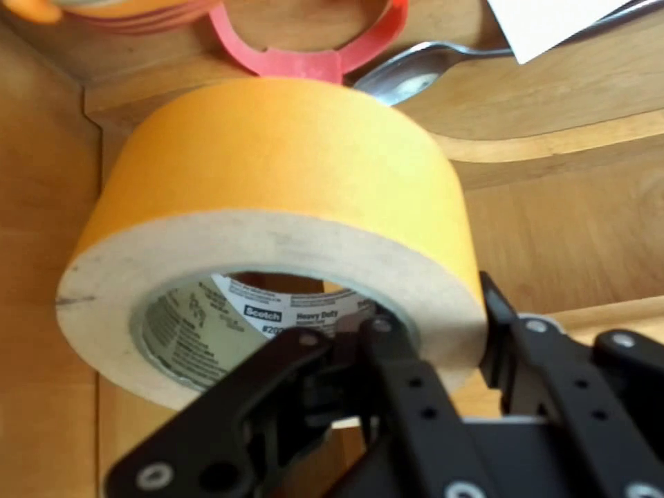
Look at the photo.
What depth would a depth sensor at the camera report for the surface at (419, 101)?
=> Estimated at 315 mm.
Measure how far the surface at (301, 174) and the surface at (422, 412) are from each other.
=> Looks like 54 mm.
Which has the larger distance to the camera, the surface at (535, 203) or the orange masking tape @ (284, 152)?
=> The surface at (535, 203) is the more distant one.
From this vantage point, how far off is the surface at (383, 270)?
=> Its depth is about 116 mm.
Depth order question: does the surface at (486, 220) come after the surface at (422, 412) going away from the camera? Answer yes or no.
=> Yes
